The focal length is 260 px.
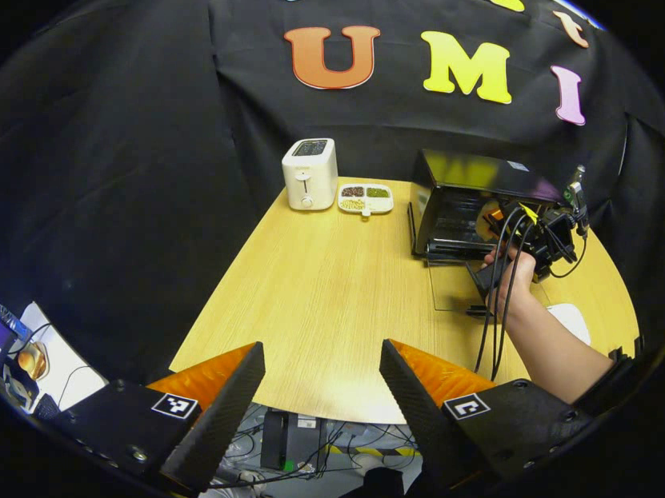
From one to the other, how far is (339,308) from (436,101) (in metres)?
0.767

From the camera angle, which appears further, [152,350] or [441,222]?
[152,350]

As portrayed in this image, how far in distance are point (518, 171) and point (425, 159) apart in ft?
0.770

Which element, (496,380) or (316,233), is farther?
(316,233)

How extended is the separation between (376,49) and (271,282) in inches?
32.26

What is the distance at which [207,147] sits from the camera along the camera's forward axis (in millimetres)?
668

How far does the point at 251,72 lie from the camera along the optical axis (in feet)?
1.958

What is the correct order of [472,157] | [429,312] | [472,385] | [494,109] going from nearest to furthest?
[472,385] < [429,312] < [472,157] < [494,109]

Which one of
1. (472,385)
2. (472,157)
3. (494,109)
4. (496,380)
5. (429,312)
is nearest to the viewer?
(472,385)

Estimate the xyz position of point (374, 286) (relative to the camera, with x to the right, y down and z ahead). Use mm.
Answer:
(78, 79, 460)

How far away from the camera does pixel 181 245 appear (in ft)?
2.276

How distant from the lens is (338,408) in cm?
28.7

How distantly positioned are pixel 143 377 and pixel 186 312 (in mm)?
342

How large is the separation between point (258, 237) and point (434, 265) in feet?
1.305

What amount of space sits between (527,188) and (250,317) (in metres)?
0.588

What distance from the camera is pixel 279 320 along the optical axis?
407mm

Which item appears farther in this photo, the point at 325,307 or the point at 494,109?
the point at 494,109

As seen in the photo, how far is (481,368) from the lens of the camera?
0.314m

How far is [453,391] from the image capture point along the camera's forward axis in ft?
0.276

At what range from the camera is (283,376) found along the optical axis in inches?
12.86

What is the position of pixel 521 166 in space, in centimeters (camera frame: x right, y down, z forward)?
(46.2, -22.2, 46.6)

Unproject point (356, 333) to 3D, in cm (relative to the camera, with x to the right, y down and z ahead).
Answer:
(3.8, 15.4, 38.6)

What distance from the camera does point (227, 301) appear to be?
1.415 feet
